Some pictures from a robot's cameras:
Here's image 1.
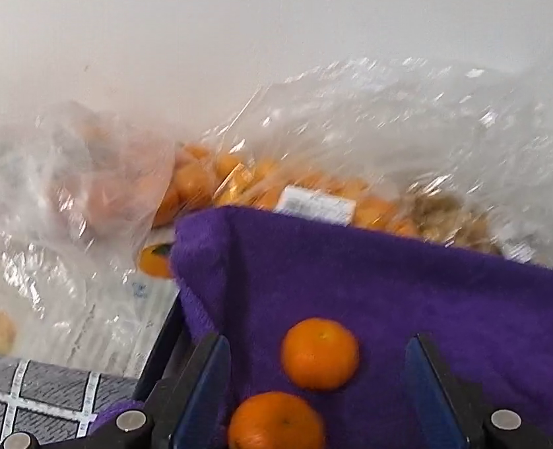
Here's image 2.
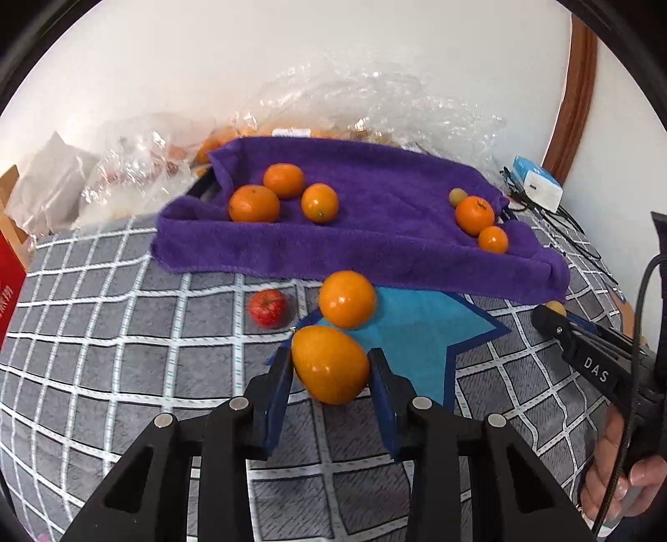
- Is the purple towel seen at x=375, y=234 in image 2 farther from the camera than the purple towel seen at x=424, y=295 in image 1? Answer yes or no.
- No
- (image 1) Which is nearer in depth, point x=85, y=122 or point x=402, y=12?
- Point x=85, y=122
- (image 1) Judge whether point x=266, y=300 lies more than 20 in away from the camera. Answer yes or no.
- No
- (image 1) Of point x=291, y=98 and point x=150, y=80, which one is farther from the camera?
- Point x=150, y=80
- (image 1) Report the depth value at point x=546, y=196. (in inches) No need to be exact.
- Approximately 13 in
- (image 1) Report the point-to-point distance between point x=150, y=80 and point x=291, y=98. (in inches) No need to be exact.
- Approximately 6 in
